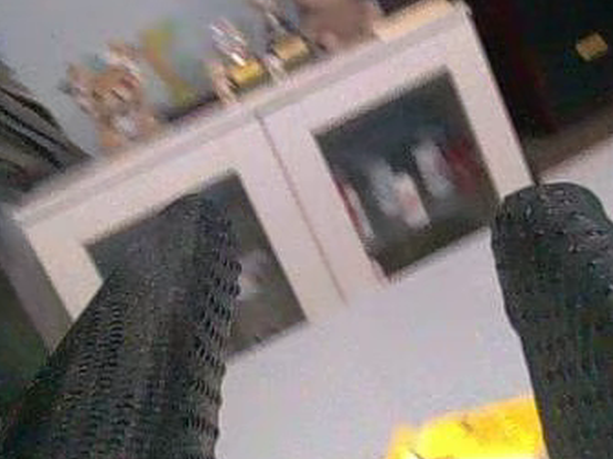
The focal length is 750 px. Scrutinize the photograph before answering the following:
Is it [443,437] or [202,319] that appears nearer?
[202,319]

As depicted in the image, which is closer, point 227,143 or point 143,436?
point 143,436

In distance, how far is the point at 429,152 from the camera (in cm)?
115.3

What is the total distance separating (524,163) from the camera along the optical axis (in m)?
1.147

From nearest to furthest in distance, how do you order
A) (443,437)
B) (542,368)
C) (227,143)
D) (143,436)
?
(143,436)
(542,368)
(443,437)
(227,143)

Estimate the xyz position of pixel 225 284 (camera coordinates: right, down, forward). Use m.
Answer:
(-0.010, 0.007, 0.093)

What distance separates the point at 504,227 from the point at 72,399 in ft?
0.199

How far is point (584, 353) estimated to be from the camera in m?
0.076

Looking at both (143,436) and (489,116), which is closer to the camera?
(143,436)

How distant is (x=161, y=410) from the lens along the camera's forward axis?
6.4 cm

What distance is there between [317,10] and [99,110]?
0.413 meters

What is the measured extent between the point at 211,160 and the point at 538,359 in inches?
37.89

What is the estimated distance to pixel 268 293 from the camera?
1123 millimetres

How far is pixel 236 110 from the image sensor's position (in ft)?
3.389

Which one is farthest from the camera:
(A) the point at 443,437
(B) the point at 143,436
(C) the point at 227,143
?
(C) the point at 227,143

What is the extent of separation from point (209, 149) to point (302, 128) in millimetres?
135

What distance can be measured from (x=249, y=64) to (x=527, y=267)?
1.216 m

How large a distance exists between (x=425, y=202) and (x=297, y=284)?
0.819ft

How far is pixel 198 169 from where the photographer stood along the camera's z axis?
103.2 centimetres

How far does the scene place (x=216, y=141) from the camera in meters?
1.030

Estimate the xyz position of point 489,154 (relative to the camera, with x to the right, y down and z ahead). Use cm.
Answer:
(28.0, -11.7, 113.5)

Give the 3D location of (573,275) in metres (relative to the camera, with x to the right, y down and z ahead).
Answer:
(0.028, 0.005, 0.078)

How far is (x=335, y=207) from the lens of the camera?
1.089 metres
